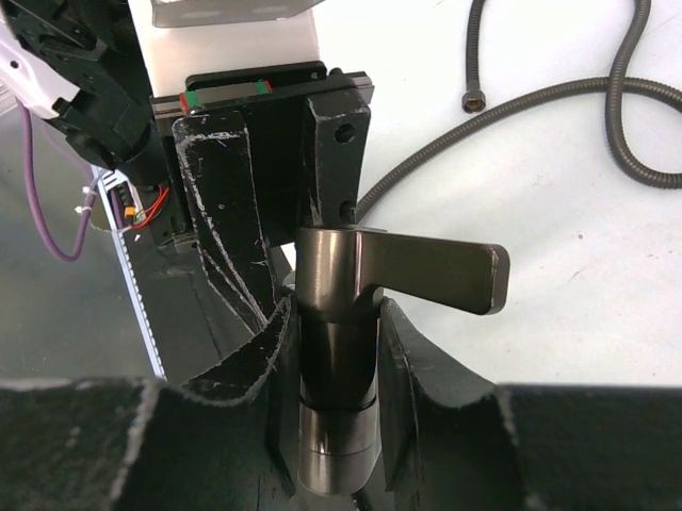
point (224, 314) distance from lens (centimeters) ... 41.4
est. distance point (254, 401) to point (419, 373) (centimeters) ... 3.3
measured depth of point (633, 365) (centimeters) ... 33.3
